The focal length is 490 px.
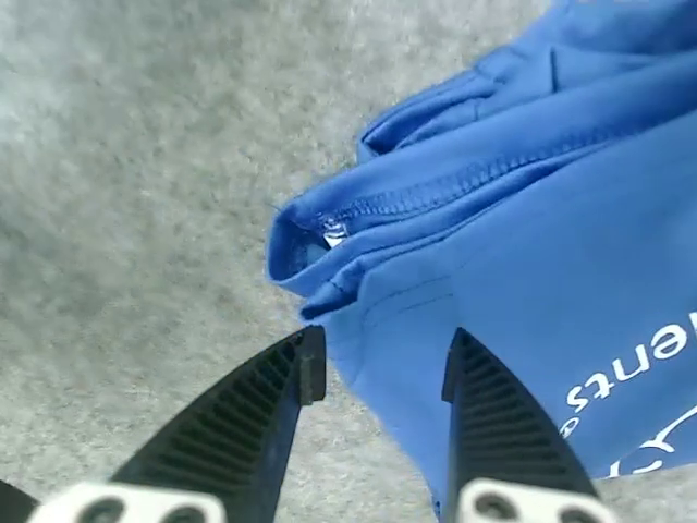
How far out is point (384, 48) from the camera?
0.444ft

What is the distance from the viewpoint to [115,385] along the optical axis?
19.7 cm

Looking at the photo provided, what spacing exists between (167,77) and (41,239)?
0.073 meters

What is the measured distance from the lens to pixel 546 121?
0.128 metres

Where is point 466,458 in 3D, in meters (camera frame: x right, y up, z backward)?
(0.019, -0.034, -0.086)

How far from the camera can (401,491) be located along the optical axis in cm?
23.1

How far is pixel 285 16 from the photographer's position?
132 millimetres

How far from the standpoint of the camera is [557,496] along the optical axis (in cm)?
7.6

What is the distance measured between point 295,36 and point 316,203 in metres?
0.046

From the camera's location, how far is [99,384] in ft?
0.643

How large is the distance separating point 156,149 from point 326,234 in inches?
2.30

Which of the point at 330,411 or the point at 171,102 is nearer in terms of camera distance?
the point at 171,102

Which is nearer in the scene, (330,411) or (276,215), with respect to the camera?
(276,215)

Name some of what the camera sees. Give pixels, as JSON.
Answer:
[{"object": "blue shirt", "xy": [566, 218]}]

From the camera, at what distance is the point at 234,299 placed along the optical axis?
0.180m

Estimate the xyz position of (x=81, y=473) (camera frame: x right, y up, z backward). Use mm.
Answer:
(-122, -93, -215)

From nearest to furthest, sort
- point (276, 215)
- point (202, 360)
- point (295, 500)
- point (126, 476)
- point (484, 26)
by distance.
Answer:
point (126, 476) < point (484, 26) < point (276, 215) < point (202, 360) < point (295, 500)

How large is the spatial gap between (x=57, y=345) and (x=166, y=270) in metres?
0.055
